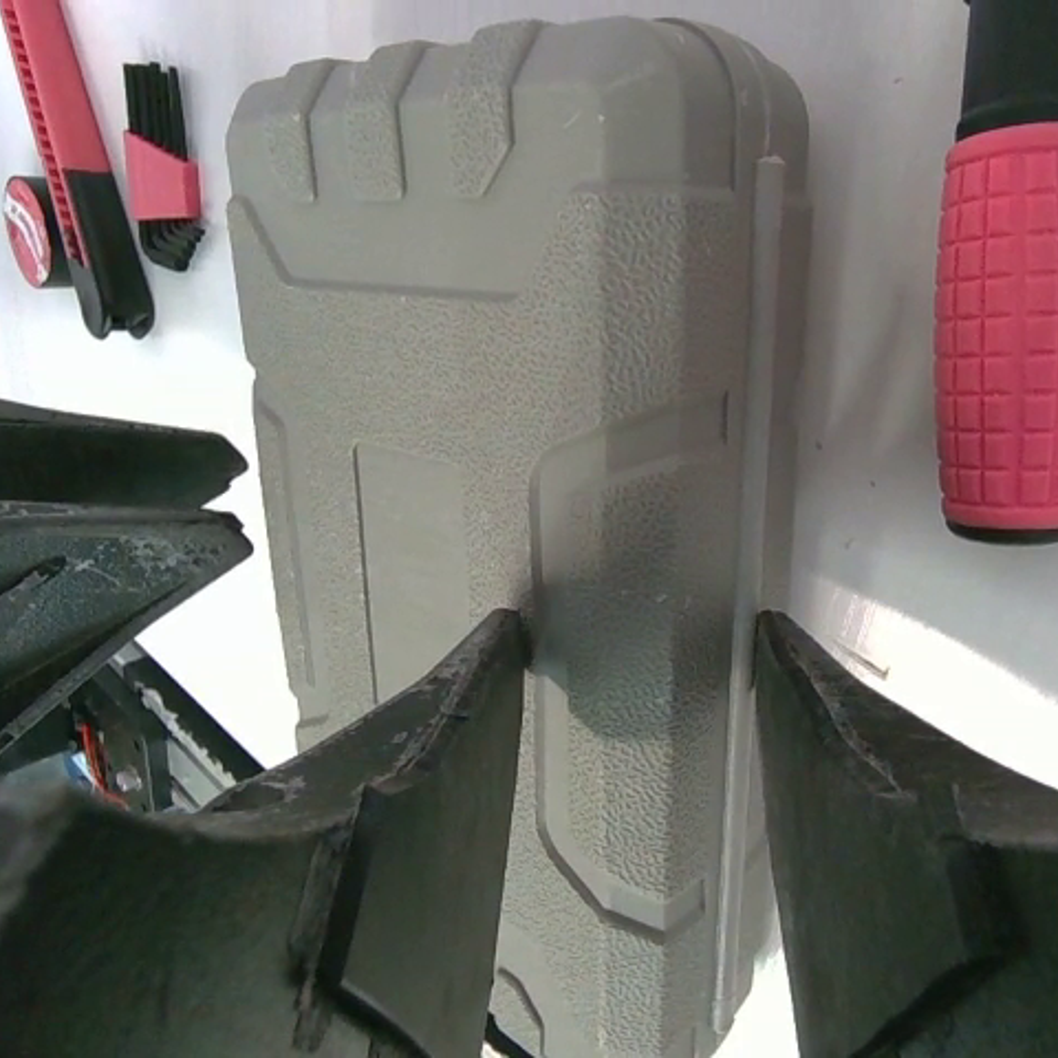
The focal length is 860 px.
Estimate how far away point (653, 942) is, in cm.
15.3
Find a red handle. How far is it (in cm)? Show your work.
Pixel: (1021, 298)
Edges: (1019, 126), (1019, 538)
Size in the image = 538 − 126 = 412 px
Real size ≈ 5.5 cm
Depth = focal length × real size / size in the image = 860 × 5.5 / 412 = 11.5 cm
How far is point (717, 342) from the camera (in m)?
0.127
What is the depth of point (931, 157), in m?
0.134
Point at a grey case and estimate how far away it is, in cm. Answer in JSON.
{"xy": [521, 243], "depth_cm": 13.0}
